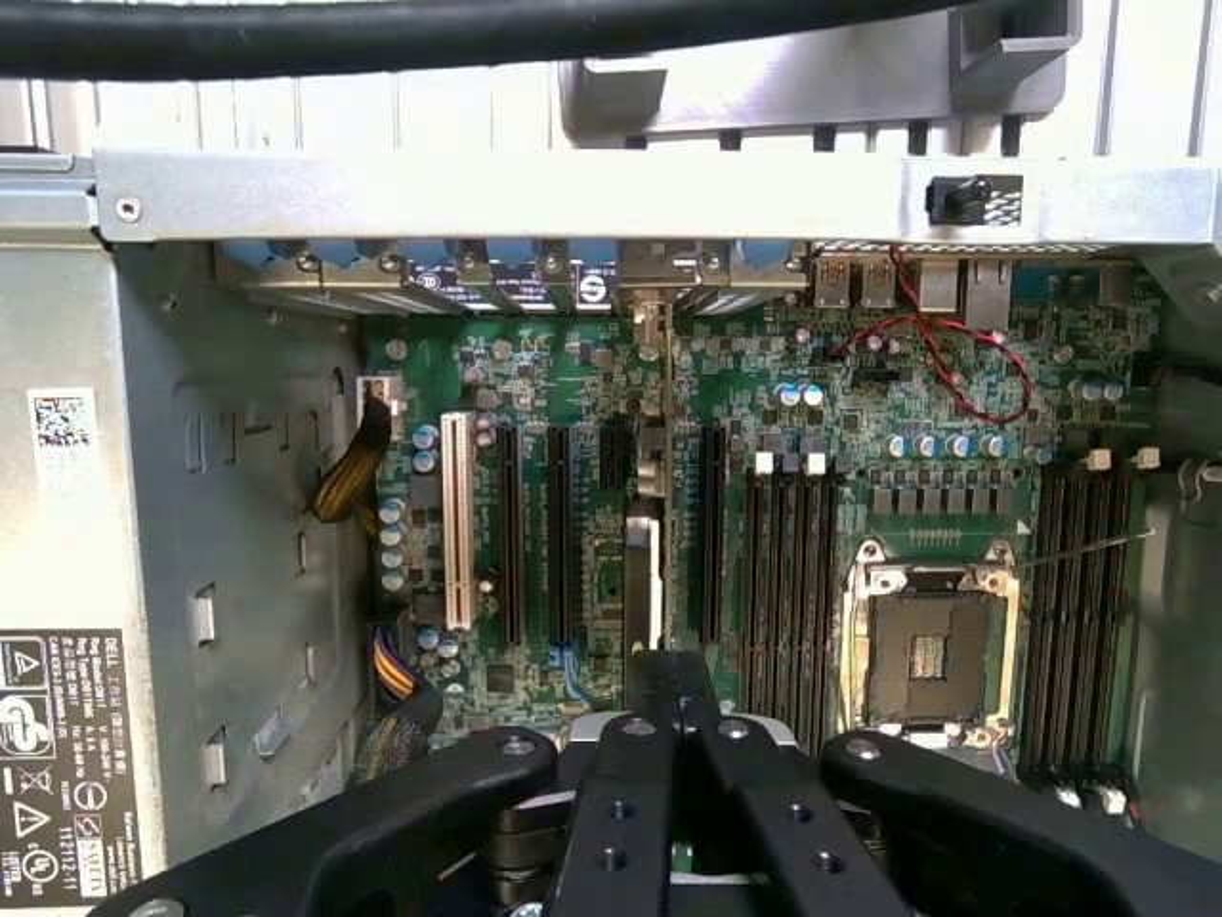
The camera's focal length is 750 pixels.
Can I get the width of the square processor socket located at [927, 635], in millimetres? approximately 49 millimetres
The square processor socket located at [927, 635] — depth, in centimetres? approximately 31.6 centimetres
